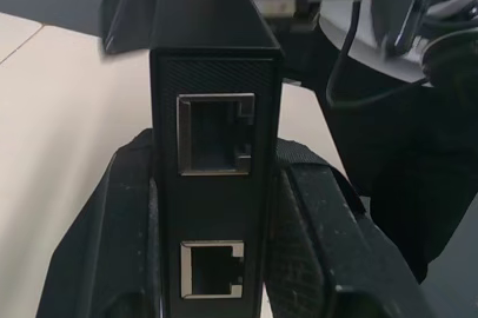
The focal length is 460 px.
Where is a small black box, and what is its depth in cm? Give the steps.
Position in the image: (216, 58)
Endpoints: (155, 151), (274, 151)
Apparent span = 274 − 155 = 119 px
Physical span ≈ 2.0 cm
Depth = focal length × physical span / apparent span = 460 × 2.0 / 119 = 7.7 cm
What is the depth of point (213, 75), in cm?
7.3
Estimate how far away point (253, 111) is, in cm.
7.5
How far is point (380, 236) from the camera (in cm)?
6.2
